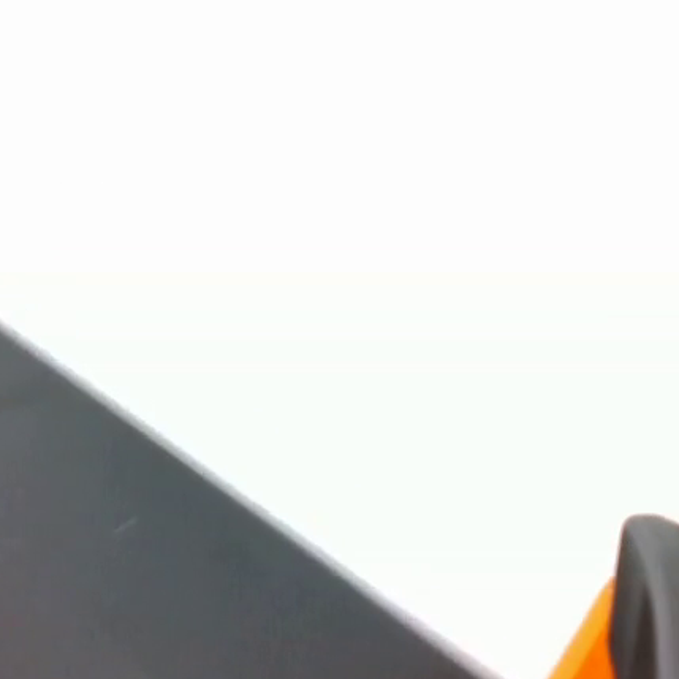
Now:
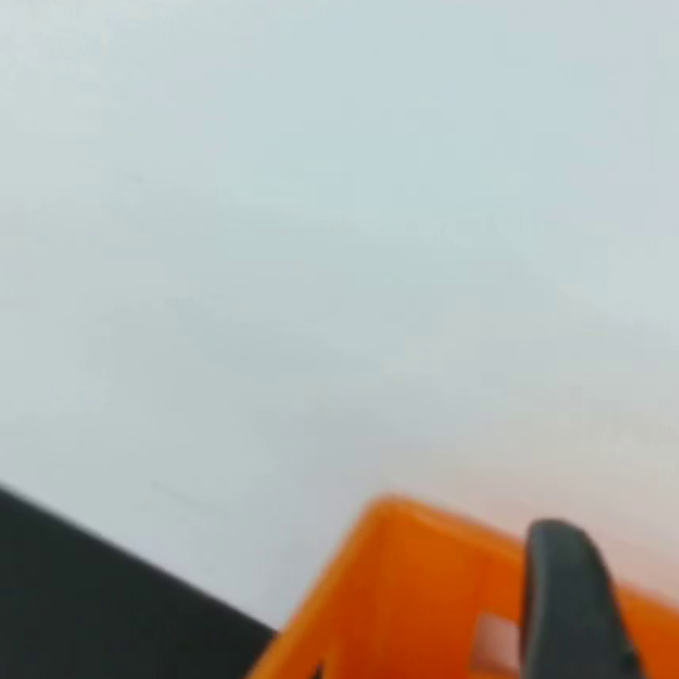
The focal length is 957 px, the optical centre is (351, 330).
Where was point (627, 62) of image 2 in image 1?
out of view
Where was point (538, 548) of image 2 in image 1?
on the gripper
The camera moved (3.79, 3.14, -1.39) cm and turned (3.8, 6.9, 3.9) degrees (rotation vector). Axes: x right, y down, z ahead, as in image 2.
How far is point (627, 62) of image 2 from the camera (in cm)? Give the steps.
Same point in image 1: out of view, so can't triangulate
Estimated depth ~ 23.2 cm
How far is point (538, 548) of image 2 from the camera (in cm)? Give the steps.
Same point in image 1: it moves with the camera, so can't triangulate
Estimated depth ~ 10.6 cm
